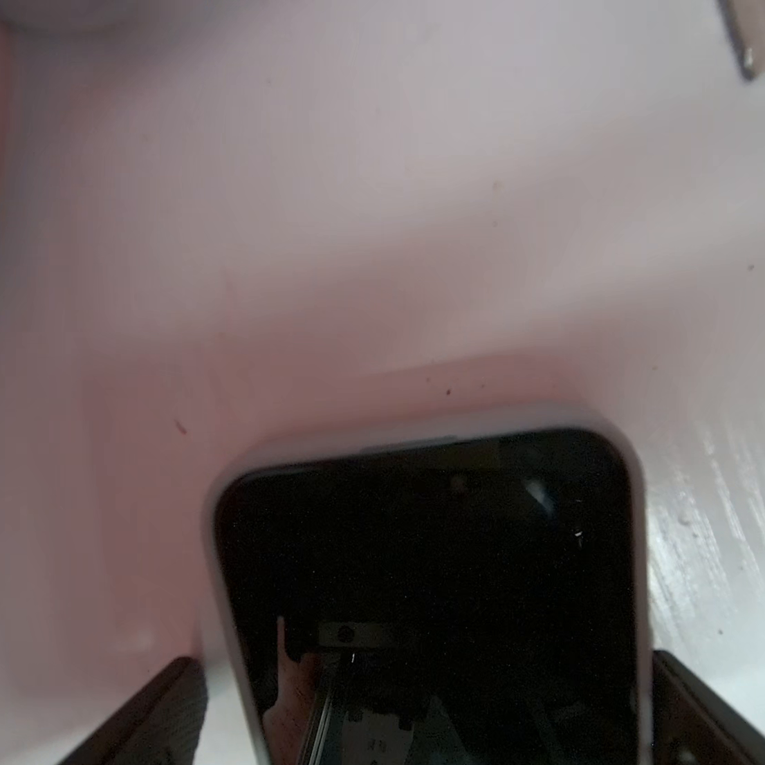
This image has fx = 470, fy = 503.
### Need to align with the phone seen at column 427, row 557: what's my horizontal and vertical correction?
The move is 1 mm to the right and 31 mm up.

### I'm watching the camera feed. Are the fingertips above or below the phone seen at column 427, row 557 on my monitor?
The fingertips appear below the phone seen at column 427, row 557 in the camera image.

